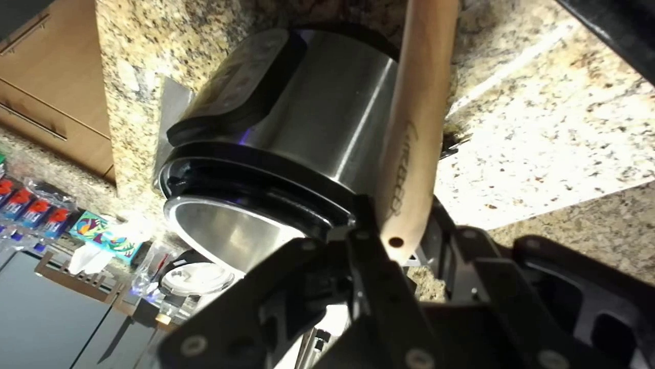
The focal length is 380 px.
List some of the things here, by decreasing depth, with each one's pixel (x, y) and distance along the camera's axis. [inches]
- red and blue package: [55, 226]; 53.2 in
- tissue box: [90, 228]; 53.1 in
- red and blue package: [35, 214]; 52.8 in
- red and blue package: [7, 186]; 52.6 in
- red and blue package: [17, 203]; 52.5 in
- clear plastic lid: [196, 278]; 48.8 in
- wooden drawer: [56, 58]; 46.8 in
- wooden drawer: [20, 113]; 43.1 in
- stainless steel pressure cooker: [275, 148]; 10.1 in

